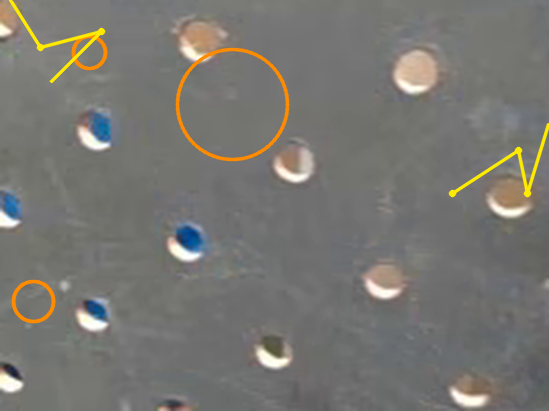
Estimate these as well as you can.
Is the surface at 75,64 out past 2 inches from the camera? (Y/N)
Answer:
Y
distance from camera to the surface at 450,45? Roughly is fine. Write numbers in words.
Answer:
Four inches
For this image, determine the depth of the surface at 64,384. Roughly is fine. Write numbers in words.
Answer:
Six inches
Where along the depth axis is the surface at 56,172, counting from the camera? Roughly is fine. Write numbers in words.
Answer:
Five inches
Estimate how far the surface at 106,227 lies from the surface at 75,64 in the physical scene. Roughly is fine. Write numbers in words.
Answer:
One inch
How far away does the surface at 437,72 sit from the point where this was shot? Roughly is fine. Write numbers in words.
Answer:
Four inches
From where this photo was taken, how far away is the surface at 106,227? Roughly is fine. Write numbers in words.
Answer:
Five inches
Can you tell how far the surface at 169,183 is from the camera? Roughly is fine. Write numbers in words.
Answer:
Five inches
